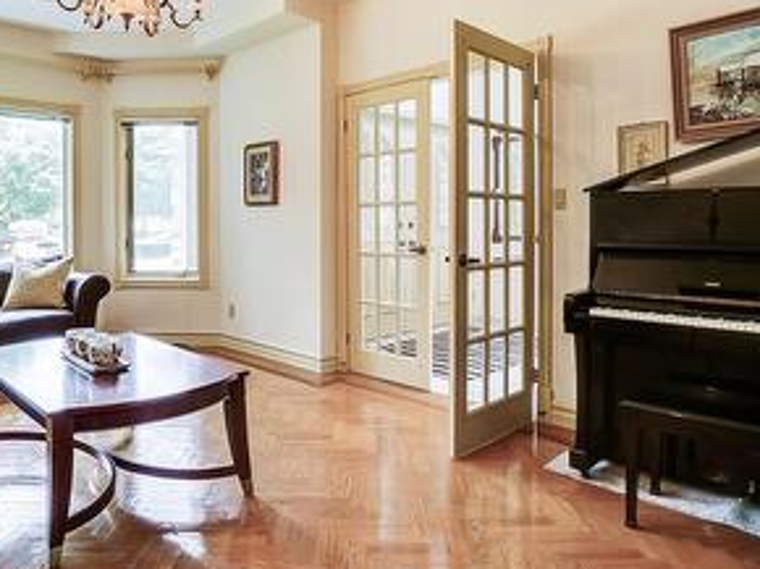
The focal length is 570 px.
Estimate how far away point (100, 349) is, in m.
2.348
